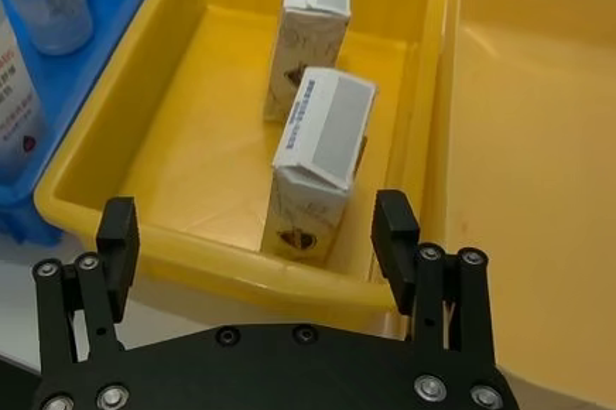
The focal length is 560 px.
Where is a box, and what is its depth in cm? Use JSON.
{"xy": [314, 14], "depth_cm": 28.9}
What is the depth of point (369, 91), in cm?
25.5
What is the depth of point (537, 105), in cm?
38.3
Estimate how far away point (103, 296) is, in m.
0.148
